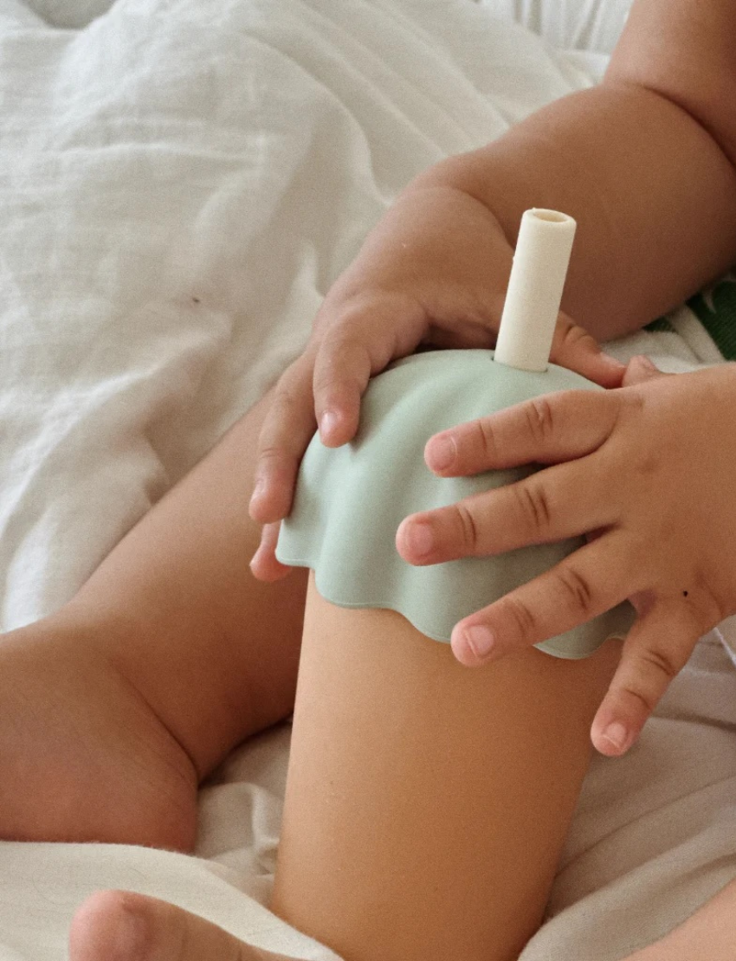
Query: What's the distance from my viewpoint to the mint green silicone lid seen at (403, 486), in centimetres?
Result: 43.3 centimetres or so.
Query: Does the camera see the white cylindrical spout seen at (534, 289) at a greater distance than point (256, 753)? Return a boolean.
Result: False
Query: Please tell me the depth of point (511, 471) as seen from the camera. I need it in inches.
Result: Maybe 16.9 inches.
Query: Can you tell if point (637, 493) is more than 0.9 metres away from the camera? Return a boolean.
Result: False
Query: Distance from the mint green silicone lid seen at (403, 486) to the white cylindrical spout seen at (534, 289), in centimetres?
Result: 6.2 centimetres
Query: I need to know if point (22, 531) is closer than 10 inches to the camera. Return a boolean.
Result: False
